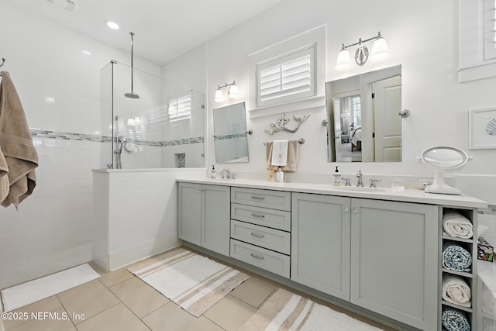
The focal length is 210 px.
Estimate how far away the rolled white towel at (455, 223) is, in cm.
113.2
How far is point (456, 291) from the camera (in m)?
1.13
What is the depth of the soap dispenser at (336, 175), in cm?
190.6
